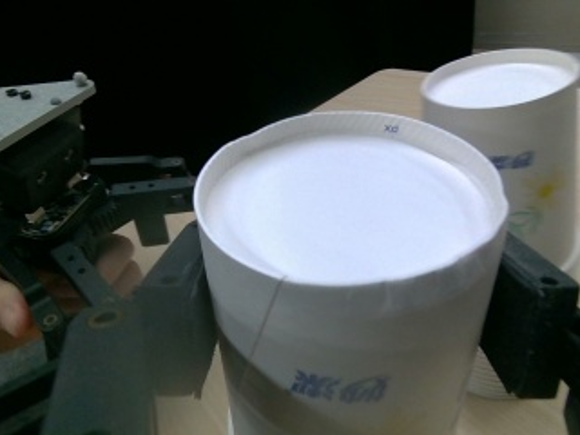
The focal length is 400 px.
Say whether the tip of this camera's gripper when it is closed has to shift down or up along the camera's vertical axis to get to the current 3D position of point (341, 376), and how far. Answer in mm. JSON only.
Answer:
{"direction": "down", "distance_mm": 19}

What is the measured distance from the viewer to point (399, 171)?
8.1cm

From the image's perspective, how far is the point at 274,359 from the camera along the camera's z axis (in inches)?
2.60

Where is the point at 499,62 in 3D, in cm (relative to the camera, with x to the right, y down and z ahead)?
(8.6, -6.3, 15.7)

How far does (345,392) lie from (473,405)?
201mm

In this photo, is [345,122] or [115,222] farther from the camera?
[115,222]

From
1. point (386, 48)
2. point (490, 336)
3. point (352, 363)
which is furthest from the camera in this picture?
point (386, 48)

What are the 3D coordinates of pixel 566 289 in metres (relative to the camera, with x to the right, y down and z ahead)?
(0.048, 0.012, 0.066)

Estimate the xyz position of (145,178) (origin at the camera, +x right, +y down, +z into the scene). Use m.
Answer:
(-0.086, -0.023, 0.237)

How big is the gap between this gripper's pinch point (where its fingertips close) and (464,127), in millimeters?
70

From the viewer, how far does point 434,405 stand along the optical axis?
7.2 cm

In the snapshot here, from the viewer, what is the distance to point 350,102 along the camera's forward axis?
0.610 metres

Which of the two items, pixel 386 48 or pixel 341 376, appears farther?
pixel 386 48

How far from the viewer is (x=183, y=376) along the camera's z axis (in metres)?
0.075

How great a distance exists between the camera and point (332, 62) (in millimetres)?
1028

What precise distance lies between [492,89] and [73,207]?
0.650 feet

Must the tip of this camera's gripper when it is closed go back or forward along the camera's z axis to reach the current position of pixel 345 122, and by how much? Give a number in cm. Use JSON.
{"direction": "back", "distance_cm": 2.1}

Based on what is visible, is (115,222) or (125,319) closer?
(125,319)

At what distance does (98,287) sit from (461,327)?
161mm

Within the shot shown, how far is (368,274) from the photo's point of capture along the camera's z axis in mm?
61

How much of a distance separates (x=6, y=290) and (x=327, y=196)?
0.197m

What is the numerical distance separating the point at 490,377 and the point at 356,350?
0.185 meters

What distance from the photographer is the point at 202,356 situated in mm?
78

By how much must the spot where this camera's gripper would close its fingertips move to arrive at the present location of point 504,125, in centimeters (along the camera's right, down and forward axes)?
(6.2, -3.8, 2.2)

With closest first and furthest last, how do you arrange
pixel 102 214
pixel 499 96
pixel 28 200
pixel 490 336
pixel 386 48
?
pixel 490 336 → pixel 499 96 → pixel 28 200 → pixel 102 214 → pixel 386 48

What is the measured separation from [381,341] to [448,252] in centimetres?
1.8

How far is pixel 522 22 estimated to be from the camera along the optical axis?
4.884 ft
